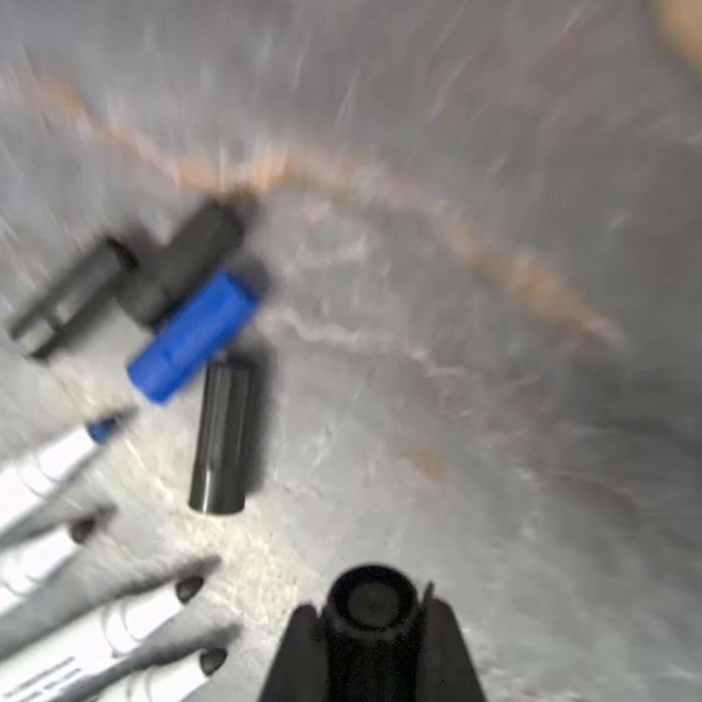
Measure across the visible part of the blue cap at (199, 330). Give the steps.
Actual size: about 3.7 cm
Opposite edges: (138, 392), (248, 282)
Size in pixels = sqrt((248 - 138)^2 + (392 - 282)^2) = 156 px
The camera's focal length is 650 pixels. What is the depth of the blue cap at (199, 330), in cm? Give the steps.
Depth = focal length * actual size / size in pixels = 650 * 3.7 / 156 = 15.4 cm
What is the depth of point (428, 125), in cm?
16.4
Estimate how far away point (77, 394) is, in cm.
17.6
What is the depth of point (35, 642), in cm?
17.7
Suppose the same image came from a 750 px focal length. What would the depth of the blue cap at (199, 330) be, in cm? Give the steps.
Depth = focal length * actual size / size in pixels = 750 * 3.7 / 156 = 17.8 cm
